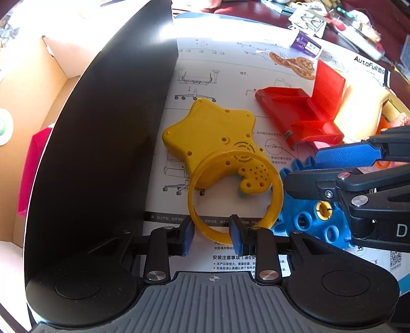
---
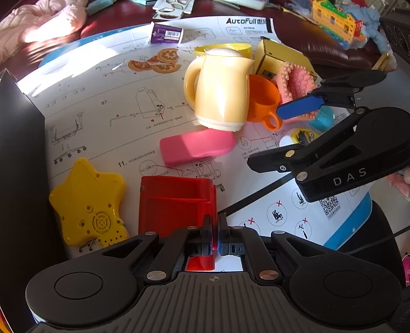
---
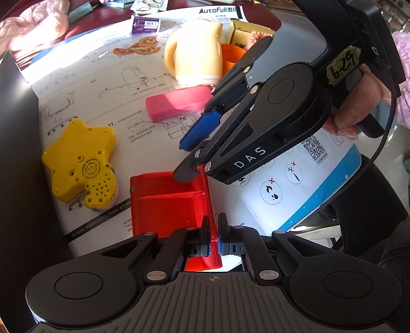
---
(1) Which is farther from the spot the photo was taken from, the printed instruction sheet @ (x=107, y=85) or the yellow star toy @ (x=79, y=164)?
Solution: Probably the printed instruction sheet.
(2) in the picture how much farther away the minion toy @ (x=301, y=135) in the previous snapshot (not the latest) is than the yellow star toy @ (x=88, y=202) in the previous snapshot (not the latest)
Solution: Depth difference is 7.9 cm.
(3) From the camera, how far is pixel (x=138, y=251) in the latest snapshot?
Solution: Somewhere near 7.6 cm.
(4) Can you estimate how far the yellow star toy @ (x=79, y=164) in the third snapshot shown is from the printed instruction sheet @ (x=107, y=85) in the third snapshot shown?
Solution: I get 15.4 cm.
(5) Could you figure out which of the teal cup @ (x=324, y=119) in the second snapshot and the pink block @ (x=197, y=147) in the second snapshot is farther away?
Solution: The teal cup is further away.
